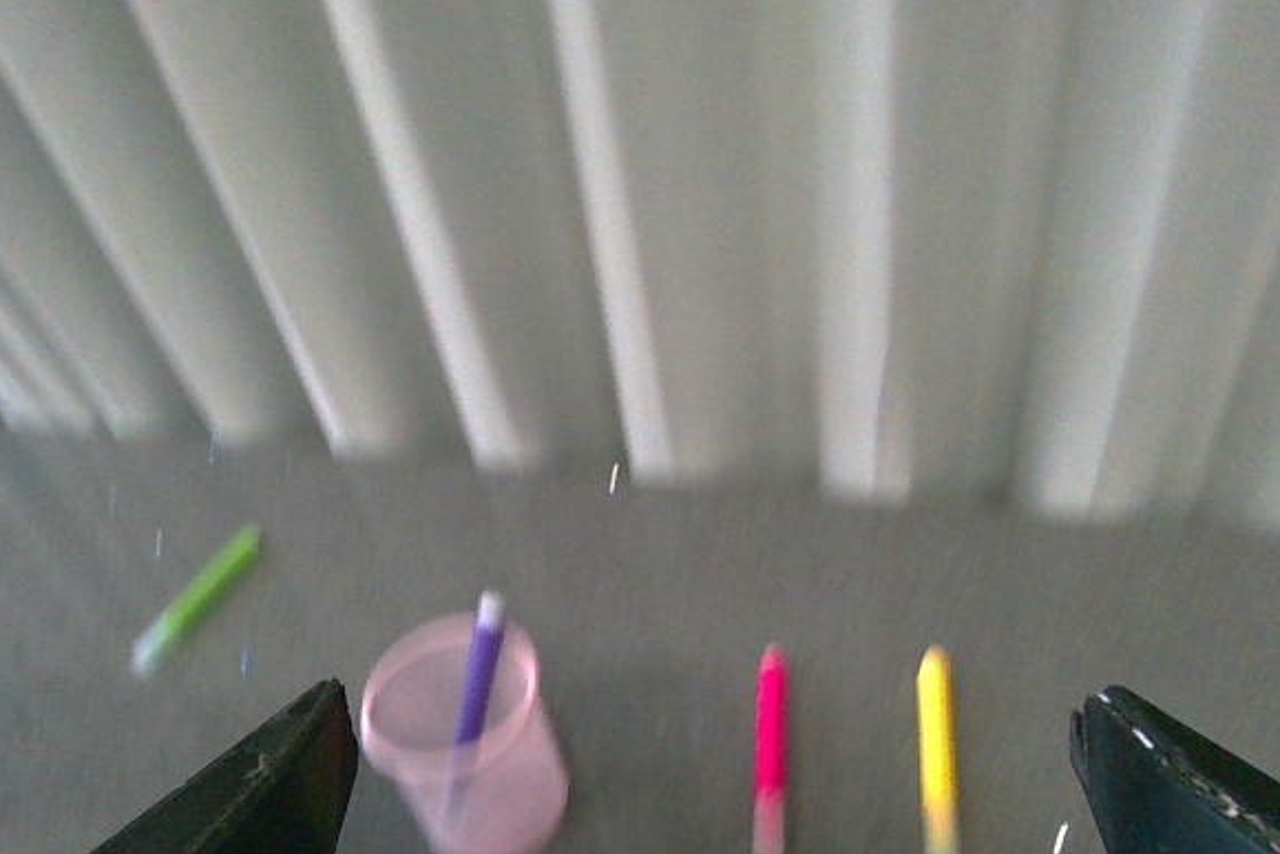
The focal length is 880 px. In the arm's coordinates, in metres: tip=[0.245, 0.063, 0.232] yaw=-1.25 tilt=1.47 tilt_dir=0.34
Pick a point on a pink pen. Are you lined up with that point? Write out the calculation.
Pink pen: pixel (770, 762)
Spot straight below the gripper: below the picture
Offset right in the picture: about 0.013 m
Offset up in the picture: about 0.238 m
Picture right, in the arm's axes = (cos(yaw), sin(yaw)) = (cos(-1.25), sin(-1.25)) = (0.315, -0.949)
Picture up, in the arm's axes = (-sin(yaw), cos(yaw)) = (0.949, 0.315)
Move = offset right * picture right + offset up * picture up = 0.013 * (0.315, -0.949) + 0.238 * (0.949, 0.315) = (0.230, 0.063) m
Goal = tip + move = (0.245, 0.063) + (0.230, 0.063) = (0.475, 0.126) m
Distance to move = sqrt(0.230^2 + 0.063^2) = 0.238 m
Lined up (within 0.02 m)? 0.238 >= 0.02, so no
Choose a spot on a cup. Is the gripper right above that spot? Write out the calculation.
Cup: pixel (485, 799)
Spot straight below the gripper: below the picture
Offset right in the picture: about -0.125 m
Offset up in the picture: about 0.192 m
Picture right, in the arm's axes = (cos(yaw), sin(yaw)) = (cos(-1.25), sin(-1.25)) = (0.315, -0.949)
Picture up, in the arm's axes = (-sin(yaw), cos(yaw)) = (0.949, 0.315)
Move = offset right * picture right + offset up * picture up = -0.125 * (0.315, -0.949) + 0.192 * (0.949, 0.315) = (0.143, 0.179) m
Goal = tip + move = (0.245, 0.063) + (0.143, 0.179) = (0.388, 0.242) m
Distance to move = sqrt(0.143^2 + 0.179^2) = 0.229 m
Lined up (within 0.02 m)? 0.229 >= 0.02, so no
